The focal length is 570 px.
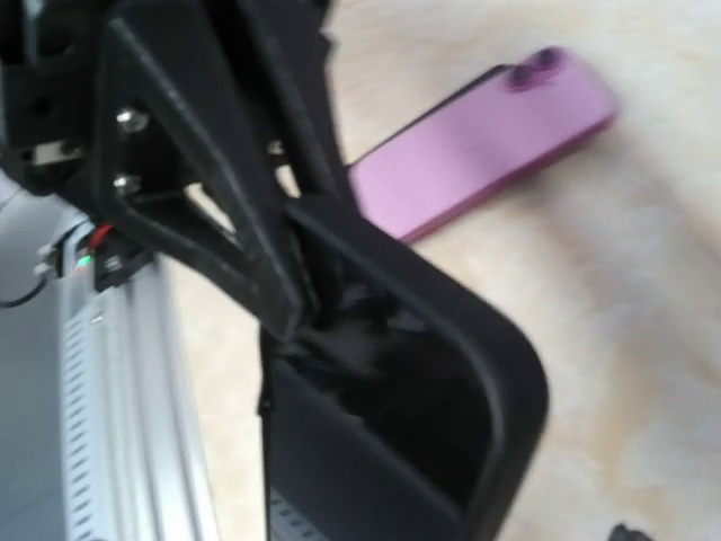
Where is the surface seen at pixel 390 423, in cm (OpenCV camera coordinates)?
(0.6, 2.7, 10.1)

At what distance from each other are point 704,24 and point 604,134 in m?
0.097

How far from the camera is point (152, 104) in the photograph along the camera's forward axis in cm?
11.5

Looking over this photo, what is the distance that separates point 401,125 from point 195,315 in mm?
188

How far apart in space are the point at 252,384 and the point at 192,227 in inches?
8.12

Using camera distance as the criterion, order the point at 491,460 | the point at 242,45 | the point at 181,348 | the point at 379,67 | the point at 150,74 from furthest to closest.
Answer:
the point at 379,67 → the point at 181,348 → the point at 242,45 → the point at 150,74 → the point at 491,460

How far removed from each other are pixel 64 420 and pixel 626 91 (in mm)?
444

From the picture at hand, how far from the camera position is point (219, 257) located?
131mm

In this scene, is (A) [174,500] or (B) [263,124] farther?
(A) [174,500]

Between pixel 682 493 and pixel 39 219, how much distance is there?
64.5 cm

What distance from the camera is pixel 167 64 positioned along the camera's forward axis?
109mm

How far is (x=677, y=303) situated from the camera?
0.752 ft

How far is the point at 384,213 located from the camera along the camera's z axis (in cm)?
31.7

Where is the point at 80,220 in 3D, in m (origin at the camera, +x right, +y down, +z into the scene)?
(-0.275, -0.051, 0.543)

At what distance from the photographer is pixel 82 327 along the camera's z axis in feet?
1.474

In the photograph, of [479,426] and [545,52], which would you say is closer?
[479,426]

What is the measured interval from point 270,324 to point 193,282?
0.979 ft

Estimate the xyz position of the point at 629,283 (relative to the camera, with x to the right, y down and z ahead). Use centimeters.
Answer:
(12.4, 0.6, 24.5)

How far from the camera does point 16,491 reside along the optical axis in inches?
15.71

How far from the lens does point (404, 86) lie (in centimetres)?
38.6

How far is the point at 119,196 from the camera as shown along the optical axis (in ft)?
0.470

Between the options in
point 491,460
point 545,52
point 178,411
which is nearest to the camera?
point 491,460

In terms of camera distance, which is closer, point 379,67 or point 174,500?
point 174,500
